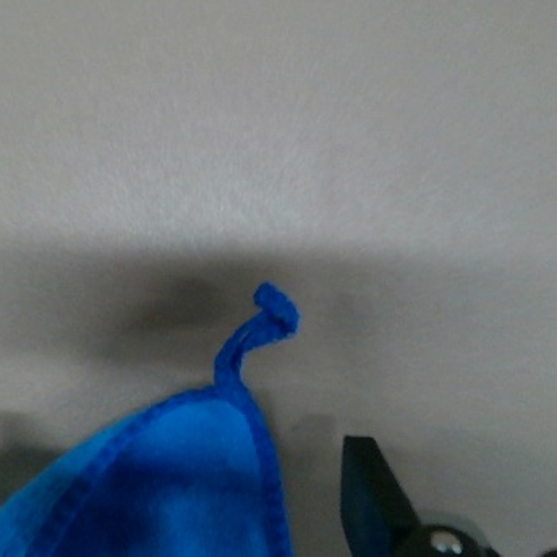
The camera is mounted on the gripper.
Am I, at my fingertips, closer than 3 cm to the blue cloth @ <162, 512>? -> Yes.
